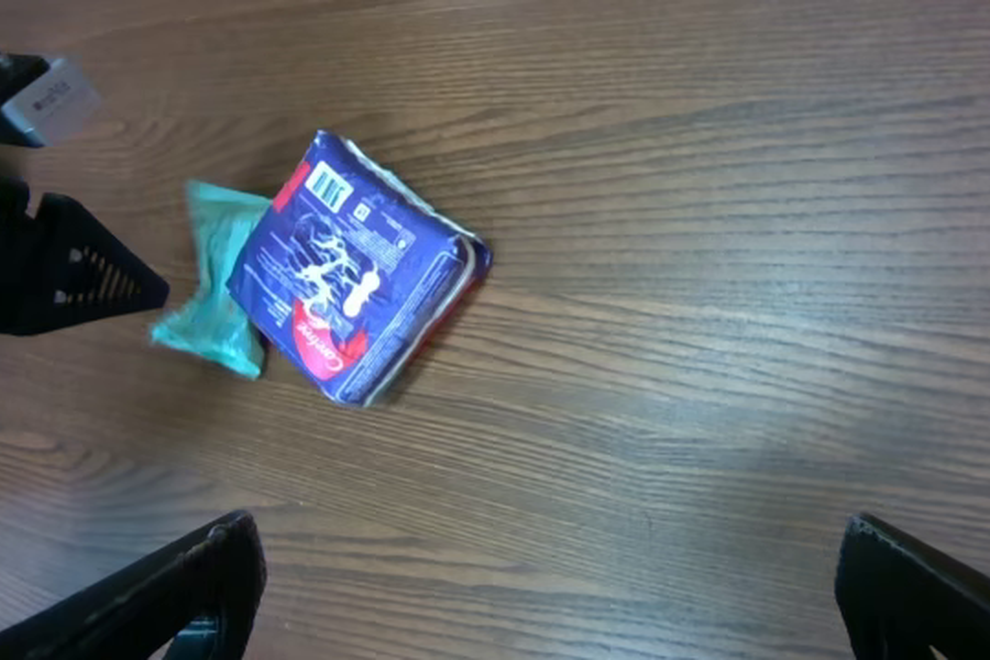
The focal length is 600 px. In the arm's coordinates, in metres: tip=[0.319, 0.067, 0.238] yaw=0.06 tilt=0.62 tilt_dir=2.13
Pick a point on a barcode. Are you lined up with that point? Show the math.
Barcode: at (329, 186)
Spot straight below the gripper: (693, 437)
Gap right in the image ≈ -0.205 m
Gap up in the image ≈ 0.147 m
Image right, in the arm's axes = (cos(yaw), sin(yaw)) = (cos(0.06), sin(0.06)) = (0.998, 0.060)
Image up, in the arm's axes = (-sin(yaw), cos(yaw)) = (-0.060, 0.998)
Move = gap right * image right + gap up * image up = -0.205 * (0.998, 0.060) + 0.147 * (-0.060, 0.998) = (-0.213, 0.134) m
New position = tip + move = (0.319, 0.067) + (-0.213, 0.134) = (0.106, 0.201) m
Distance to move = sqrt((-0.213)^2 + 0.134^2) = 0.252 m
Lined up (within 0.02 m)? 0.252 >= 0.02, so no
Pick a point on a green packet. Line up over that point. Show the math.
Green packet: at (208, 329)
Spot straight below the gripper: (693, 437)
Gap right in the image ≈ -0.347 m
Gap up in the image ≈ 0.069 m
Image right, in the arm's axes = (cos(yaw), sin(yaw)) = (cos(0.06), sin(0.06)) = (0.998, 0.060)
Image up, in the arm's axes = (-sin(yaw), cos(yaw)) = (-0.060, 0.998)
Move = gap right * image right + gap up * image up = -0.347 * (0.998, 0.060) + 0.069 * (-0.060, 0.998) = (-0.350, 0.048) m
New position = tip + move = (0.319, 0.067) + (-0.350, 0.048) = (-0.031, 0.115) m
Distance to move = sqrt((-0.350)^2 + 0.048^2) = 0.353 m
Lined up already (within 0.02 m)? 0.353 >= 0.02, so no
